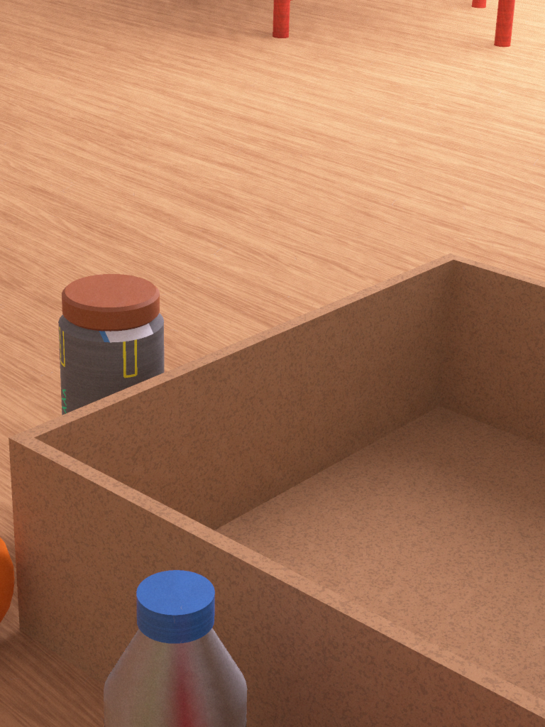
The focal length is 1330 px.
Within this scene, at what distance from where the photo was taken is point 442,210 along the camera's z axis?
4.722ft

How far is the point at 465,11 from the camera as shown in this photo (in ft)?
8.454

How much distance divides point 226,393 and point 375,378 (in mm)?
157

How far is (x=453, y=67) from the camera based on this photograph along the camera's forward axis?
210.7 cm

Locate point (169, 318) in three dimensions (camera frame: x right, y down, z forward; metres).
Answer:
(-0.088, -0.039, 1.143)

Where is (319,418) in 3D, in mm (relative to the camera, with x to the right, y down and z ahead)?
(31, 36, 881)

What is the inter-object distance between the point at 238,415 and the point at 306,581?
248 mm

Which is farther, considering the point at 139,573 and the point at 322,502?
the point at 322,502

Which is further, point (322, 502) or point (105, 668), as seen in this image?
point (322, 502)

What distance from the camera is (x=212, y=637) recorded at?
0.516 meters

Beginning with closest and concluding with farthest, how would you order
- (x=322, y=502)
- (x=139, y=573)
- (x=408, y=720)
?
(x=408, y=720), (x=139, y=573), (x=322, y=502)

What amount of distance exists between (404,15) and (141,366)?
73.95 inches

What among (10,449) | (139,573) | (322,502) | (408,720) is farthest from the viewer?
(322,502)

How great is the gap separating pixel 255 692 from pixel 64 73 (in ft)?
4.978

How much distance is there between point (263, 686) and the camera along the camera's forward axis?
0.606 metres

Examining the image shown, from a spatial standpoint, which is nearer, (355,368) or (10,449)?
(10,449)

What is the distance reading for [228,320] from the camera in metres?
1.143

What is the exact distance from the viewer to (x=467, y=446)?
0.942 m

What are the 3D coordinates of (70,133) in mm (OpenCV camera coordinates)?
(-254, -289, 1674)

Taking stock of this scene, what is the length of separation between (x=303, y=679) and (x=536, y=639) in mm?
203

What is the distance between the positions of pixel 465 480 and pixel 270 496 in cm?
13.5

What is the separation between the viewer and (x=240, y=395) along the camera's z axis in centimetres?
80.9

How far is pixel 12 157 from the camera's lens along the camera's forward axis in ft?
5.156
